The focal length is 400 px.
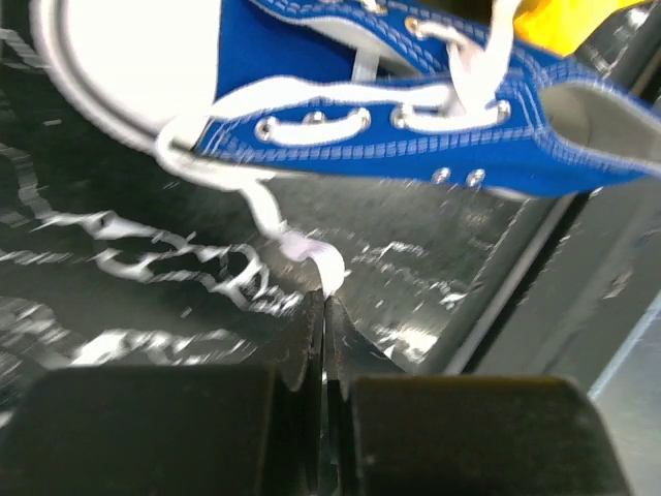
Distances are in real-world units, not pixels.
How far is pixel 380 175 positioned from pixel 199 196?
0.08 metres

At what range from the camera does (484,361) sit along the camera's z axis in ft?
0.91

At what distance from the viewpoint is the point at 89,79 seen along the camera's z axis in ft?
0.44

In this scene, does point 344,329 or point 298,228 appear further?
point 298,228

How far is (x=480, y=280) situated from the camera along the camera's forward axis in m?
0.27

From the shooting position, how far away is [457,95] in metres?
0.14

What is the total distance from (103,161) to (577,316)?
1.025 feet

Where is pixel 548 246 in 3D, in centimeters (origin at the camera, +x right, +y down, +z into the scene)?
(14.6, -0.4, 26.9)

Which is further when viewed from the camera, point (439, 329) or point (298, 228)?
point (439, 329)

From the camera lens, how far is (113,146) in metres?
0.17

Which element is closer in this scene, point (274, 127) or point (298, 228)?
point (274, 127)

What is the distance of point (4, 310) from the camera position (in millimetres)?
176

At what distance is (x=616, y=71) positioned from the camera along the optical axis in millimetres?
240

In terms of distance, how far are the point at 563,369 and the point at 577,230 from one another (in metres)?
0.11

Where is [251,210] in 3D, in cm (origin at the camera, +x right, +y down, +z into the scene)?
(-3.9, -2.0, 19.7)

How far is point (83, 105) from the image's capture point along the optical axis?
14.0 cm

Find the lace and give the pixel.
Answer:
(271, 212)

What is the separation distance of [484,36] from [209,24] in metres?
0.09
